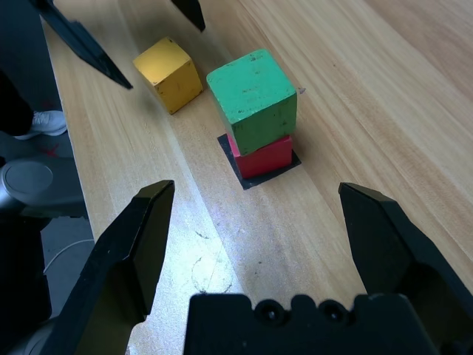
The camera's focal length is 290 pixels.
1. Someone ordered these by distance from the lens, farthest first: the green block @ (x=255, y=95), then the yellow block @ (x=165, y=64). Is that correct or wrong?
Wrong.
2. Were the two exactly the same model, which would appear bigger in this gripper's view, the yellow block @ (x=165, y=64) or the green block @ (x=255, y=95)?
The green block.
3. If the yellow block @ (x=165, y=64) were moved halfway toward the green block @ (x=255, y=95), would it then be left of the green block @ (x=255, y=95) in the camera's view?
Yes.
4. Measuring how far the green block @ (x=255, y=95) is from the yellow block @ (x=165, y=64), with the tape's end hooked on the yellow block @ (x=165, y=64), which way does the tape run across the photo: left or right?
Right.
